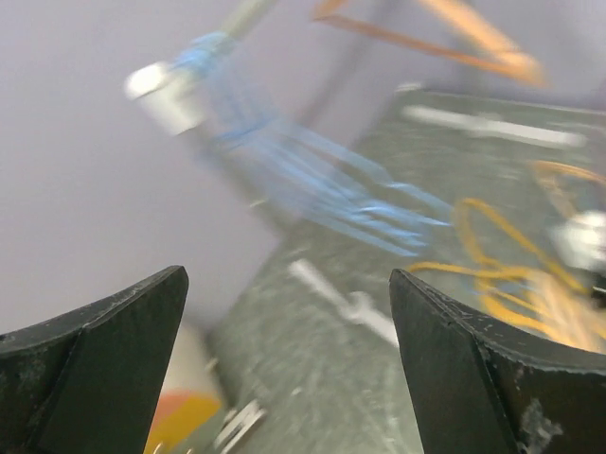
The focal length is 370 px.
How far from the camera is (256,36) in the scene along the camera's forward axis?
70.2 cm

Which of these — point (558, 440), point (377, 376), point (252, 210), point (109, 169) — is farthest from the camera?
point (252, 210)

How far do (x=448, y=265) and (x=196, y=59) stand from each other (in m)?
0.56

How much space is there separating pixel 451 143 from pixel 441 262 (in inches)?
12.06

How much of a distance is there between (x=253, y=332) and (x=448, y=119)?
2.188ft

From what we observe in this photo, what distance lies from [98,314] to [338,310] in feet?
2.22

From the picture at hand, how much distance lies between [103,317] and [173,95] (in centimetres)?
29.2

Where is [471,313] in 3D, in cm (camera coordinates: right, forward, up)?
(4.7, 10.2, -2.3)

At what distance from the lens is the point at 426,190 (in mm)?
808

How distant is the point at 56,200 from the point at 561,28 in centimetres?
94.5

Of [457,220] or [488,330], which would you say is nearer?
[488,330]

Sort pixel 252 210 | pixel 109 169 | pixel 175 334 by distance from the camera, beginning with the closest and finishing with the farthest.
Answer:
1. pixel 175 334
2. pixel 109 169
3. pixel 252 210

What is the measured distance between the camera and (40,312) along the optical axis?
23.69 inches

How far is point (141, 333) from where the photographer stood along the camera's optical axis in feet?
0.38

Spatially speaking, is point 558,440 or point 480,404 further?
point 480,404

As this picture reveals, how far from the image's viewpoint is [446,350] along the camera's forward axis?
9.7cm

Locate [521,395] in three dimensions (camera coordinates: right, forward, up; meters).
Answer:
(0.039, 0.065, -0.030)

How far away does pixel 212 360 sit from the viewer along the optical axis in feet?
2.68

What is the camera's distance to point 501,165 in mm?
760

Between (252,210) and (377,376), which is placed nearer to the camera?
(377,376)

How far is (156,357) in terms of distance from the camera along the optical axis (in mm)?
125

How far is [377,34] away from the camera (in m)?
0.92

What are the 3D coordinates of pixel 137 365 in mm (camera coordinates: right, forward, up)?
(-50, 111, -41)
